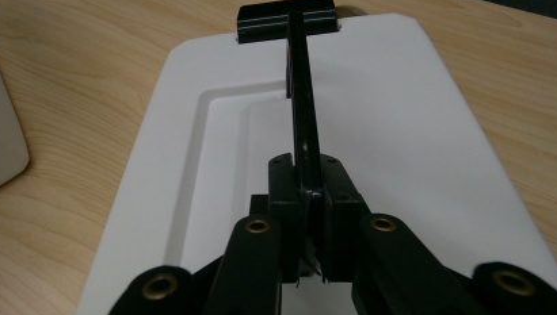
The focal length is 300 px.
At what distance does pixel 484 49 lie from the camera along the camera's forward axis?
0.816 feet

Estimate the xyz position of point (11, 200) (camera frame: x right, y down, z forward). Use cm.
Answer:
(-19.5, 3.2, 21.3)

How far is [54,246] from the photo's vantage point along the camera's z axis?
7.71 inches

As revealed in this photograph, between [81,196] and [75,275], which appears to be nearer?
[75,275]

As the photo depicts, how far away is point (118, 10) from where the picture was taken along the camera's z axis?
0.992ft

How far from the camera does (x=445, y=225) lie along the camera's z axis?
119 millimetres

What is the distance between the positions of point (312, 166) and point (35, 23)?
36.7cm

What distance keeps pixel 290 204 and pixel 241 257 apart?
0.020 meters

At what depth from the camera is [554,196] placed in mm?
190

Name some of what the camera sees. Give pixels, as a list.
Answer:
- lid [397,130]

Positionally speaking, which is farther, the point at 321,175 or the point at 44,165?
the point at 44,165

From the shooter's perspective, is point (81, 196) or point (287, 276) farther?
point (81, 196)

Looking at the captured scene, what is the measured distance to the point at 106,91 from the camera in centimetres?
25.4

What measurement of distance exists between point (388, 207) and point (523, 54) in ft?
0.717

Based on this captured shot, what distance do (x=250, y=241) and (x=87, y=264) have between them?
179mm

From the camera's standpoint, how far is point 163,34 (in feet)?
0.924

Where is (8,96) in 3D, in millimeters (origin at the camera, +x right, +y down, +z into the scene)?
(-233, -53, 252)

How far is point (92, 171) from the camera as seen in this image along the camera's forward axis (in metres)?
0.220
